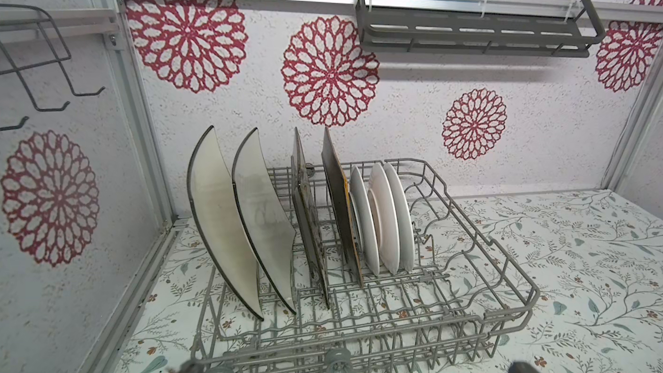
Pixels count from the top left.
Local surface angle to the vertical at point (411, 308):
89°
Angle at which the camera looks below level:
27°
